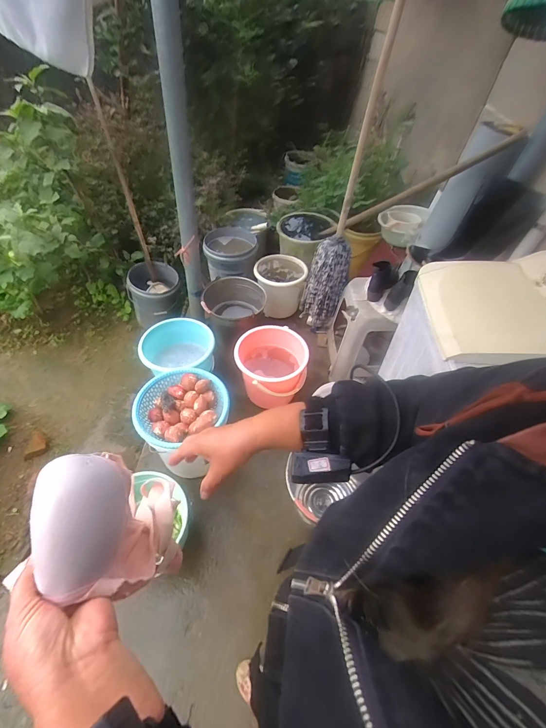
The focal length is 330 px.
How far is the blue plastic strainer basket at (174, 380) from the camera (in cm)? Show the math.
Opposite edges: (134, 430), (225, 384)
Real size ~ 36.9 cm
Size in the image = sqrt((225 - 134)**2 + (430 - 384)**2) = 102 px
Depth = focal length * real size / size in the image = 330 * 36.9 / 102 = 119.4 cm
